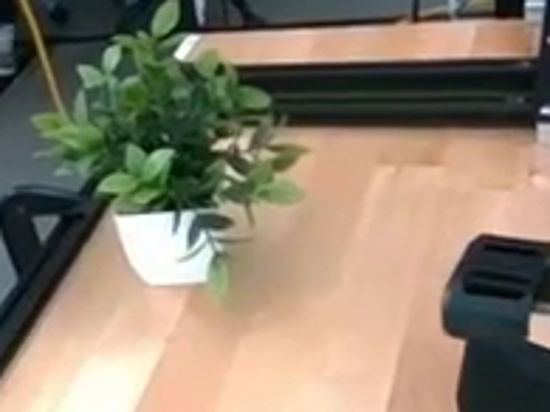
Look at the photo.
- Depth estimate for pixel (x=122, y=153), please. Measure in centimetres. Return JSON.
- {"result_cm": 57.3}
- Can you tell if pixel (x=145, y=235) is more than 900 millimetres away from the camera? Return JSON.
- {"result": false}
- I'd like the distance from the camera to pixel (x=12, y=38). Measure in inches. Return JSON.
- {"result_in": 127.1}
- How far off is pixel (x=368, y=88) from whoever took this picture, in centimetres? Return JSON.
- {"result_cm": 81.2}
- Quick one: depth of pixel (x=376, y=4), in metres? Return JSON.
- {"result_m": 3.111}
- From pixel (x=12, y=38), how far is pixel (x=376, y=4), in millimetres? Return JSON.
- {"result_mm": 1261}
